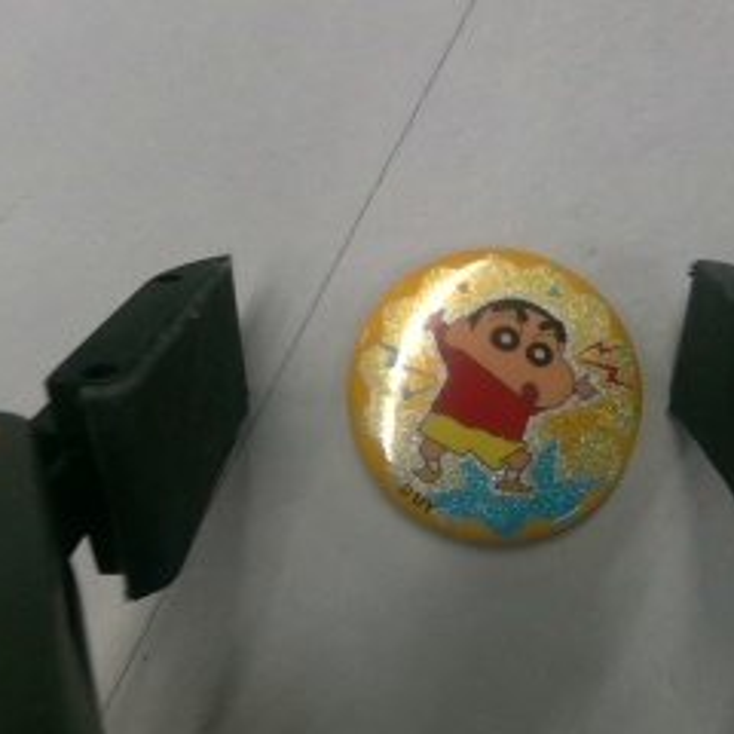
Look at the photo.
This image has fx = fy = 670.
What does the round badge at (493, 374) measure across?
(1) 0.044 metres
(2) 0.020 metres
1
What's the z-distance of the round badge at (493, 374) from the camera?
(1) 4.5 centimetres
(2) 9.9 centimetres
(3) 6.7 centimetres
2
